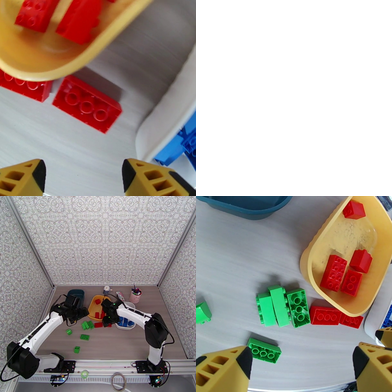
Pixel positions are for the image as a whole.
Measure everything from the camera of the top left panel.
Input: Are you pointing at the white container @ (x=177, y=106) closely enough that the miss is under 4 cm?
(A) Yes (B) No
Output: (B) No
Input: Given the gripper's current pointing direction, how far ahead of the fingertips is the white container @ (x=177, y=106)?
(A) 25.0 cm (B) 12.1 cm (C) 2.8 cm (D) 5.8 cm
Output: (C) 2.8 cm
